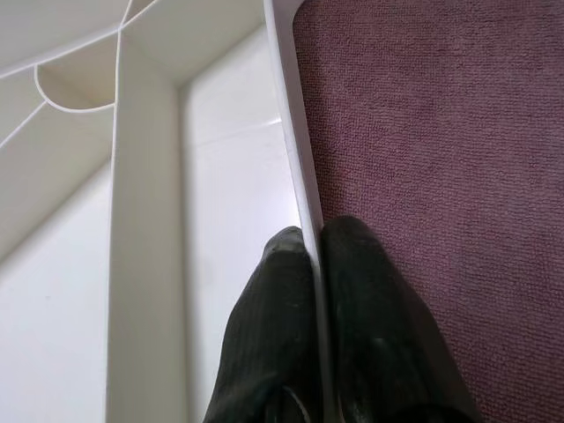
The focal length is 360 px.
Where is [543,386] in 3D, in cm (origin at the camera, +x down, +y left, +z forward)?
(4.1, -6.0, 8.3)

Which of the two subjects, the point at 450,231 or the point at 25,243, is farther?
the point at 25,243

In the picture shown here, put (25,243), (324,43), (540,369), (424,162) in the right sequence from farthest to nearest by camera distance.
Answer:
(25,243) → (324,43) → (424,162) → (540,369)

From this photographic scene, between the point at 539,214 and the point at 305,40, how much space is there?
4.17 inches

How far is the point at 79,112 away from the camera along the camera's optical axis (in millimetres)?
151

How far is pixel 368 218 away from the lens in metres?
0.112

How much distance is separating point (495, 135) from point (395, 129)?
30 mm

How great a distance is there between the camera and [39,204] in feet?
0.554

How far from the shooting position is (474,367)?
0.291 feet

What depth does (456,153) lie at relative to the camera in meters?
0.110

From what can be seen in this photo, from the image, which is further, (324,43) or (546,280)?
(324,43)

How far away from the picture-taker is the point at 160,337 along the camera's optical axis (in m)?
0.113

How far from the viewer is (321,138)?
12.8 centimetres

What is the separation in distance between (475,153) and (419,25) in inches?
2.13

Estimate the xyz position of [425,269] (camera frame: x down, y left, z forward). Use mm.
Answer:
(17, -39, 101)

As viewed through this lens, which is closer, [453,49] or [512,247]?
[512,247]

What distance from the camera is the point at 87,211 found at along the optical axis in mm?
166

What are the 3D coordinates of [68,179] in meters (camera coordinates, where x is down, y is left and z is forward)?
(-0.015, 0.104, 0.167)

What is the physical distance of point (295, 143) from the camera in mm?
94

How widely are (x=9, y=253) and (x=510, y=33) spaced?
0.235 metres

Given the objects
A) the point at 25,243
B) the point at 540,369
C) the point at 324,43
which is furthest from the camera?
the point at 25,243

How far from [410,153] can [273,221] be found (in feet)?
0.165

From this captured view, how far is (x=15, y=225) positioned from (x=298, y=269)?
0.547ft
